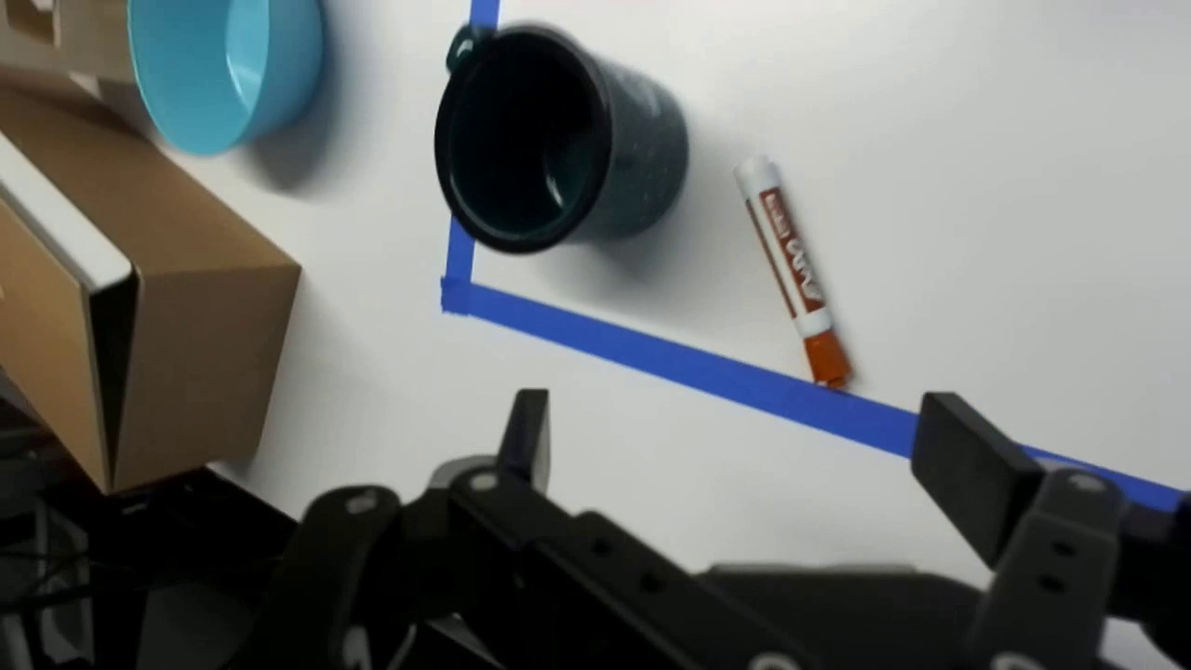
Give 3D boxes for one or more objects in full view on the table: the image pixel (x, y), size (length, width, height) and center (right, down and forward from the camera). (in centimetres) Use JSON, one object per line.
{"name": "orange dry-erase marker", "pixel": [757, 179], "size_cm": [12.2, 1.8, 1.6], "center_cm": [10.1, -3.2, 34.6]}
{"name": "dark green mug", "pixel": [541, 141], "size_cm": [10.2, 10.1, 9.5], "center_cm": [-1.2, -9.9, 35.6]}

